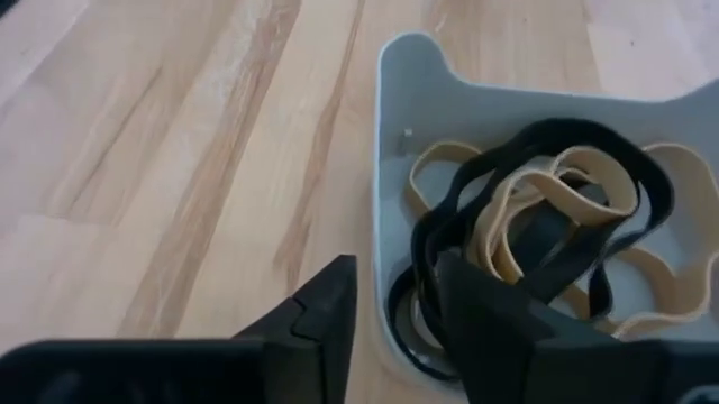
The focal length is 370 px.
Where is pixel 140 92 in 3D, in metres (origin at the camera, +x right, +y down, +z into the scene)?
(-0.134, -0.068, 0.220)

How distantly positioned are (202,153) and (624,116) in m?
0.223

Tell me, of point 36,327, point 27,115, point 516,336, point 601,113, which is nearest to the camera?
point 516,336

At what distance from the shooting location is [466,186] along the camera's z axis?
18.3 cm

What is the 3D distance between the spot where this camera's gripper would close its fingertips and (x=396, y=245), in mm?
75

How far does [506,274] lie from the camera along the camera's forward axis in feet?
0.481

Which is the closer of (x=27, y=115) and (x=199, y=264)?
(x=199, y=264)

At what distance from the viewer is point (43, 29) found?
0.235 meters

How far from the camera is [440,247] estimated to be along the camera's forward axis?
0.509 feet

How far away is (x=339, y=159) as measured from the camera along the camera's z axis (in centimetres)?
21.2

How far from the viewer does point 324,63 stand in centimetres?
24.8

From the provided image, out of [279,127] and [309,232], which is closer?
[309,232]

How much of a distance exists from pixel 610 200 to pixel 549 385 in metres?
0.148

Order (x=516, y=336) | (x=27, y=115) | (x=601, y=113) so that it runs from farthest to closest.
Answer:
1. (x=27, y=115)
2. (x=601, y=113)
3. (x=516, y=336)

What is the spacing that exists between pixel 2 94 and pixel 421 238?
250 millimetres

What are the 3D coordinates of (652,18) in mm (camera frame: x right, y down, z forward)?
(256, -164, 318)

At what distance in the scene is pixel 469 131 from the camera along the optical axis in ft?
0.645

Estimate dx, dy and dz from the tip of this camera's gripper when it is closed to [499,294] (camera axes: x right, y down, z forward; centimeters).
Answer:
(1.7, 0.0, -3.5)

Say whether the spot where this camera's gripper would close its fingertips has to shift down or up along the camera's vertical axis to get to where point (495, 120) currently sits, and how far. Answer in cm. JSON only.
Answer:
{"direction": "up", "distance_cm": 6.2}

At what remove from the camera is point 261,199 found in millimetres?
195

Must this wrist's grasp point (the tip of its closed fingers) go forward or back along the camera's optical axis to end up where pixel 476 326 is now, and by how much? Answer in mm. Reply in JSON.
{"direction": "back", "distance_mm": 34}

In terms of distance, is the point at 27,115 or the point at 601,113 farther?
the point at 27,115

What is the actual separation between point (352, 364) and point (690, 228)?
0.184 m

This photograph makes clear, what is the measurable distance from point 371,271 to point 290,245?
0.043m

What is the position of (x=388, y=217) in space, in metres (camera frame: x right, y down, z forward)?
(0.014, 0.007, 0.192)

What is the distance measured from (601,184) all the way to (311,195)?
0.473ft

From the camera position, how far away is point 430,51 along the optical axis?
16.5 centimetres
